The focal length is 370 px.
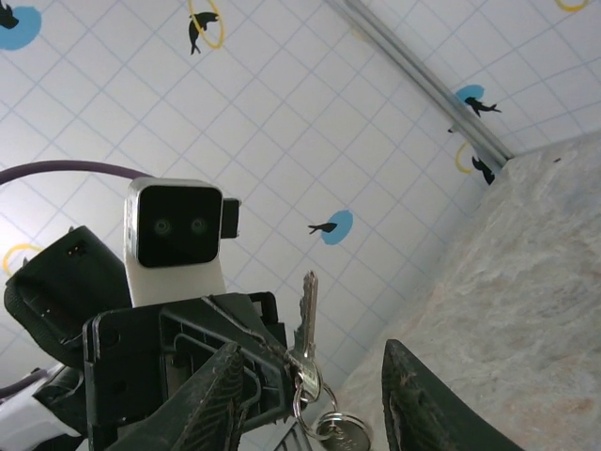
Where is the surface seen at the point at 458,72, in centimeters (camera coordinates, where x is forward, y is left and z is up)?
(74.8, -31.7, 31.4)

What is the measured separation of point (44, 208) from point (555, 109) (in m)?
0.946

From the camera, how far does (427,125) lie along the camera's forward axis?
82.5cm

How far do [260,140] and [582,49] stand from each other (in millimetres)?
555

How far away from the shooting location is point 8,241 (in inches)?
25.37

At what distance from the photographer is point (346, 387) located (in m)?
0.689

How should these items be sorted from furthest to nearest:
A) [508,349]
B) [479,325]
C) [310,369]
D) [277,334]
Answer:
[479,325] > [508,349] > [277,334] > [310,369]

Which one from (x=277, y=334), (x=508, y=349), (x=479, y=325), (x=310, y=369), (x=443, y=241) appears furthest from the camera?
(x=443, y=241)

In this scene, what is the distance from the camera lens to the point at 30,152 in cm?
65.4

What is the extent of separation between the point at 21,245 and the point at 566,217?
2.936 feet

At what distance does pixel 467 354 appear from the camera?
0.499m

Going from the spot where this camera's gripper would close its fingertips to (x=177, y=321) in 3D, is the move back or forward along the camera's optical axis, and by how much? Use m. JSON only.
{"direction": "forward", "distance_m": 0.066}

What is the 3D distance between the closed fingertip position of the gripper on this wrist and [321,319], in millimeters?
684

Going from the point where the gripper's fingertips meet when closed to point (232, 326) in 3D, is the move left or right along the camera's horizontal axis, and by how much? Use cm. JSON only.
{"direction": "left", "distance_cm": 3.2}

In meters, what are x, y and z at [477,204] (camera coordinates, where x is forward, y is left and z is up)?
(0.775, -0.367, 0.046)

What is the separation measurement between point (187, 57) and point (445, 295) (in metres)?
0.661

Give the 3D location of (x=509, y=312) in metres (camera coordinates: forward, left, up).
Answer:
(0.491, -0.277, -0.116)

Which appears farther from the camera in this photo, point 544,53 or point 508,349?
point 544,53

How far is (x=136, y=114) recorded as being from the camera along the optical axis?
0.696 m

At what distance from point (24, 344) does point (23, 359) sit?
26 millimetres

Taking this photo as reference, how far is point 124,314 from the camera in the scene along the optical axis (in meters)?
0.163

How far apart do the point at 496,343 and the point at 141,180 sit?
47.5 centimetres

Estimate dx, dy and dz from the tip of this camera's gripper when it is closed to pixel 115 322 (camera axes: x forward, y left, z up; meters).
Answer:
(0.066, 0.085, -0.008)

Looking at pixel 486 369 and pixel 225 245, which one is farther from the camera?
pixel 225 245

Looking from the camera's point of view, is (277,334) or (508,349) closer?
(277,334)

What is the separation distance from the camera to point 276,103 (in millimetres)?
754

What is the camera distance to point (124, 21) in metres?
0.694
